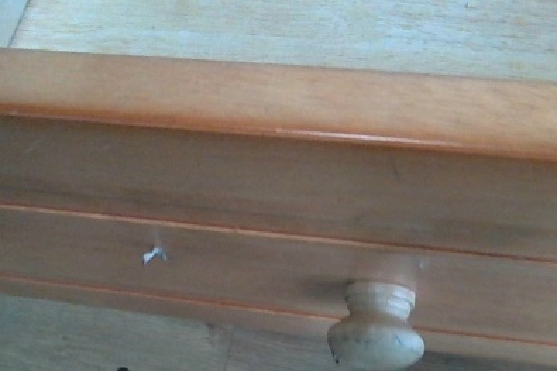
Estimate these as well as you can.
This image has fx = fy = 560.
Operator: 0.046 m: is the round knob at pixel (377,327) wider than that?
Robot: Nope.
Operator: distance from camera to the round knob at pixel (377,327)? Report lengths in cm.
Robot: I'd estimate 13.5 cm.
